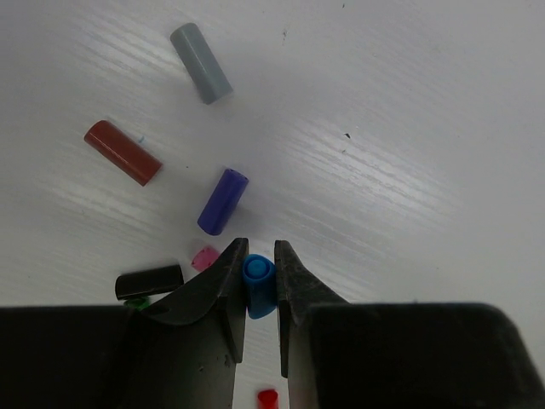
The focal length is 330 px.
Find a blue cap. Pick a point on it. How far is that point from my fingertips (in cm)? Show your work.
Where the fingertips would meet: at (261, 245), depth ~ 14.9 cm
Blue cap: at (216, 213), depth ~ 15.3 cm
Forward = object depth - fingertip depth = 15.3 - 14.9 = 0.4 cm
Right of the fingertips ~ -2.1 cm
Down from the fingertips ~ -1.4 cm
Total distance = sqrt(forward**2 + right**2 + down**2) = sqrt(0.4**2 + (-2.1)**2 + (-1.4)**2) = 2.6 cm
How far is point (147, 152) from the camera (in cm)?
14.6
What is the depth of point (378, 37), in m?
0.15
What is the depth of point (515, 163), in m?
0.18
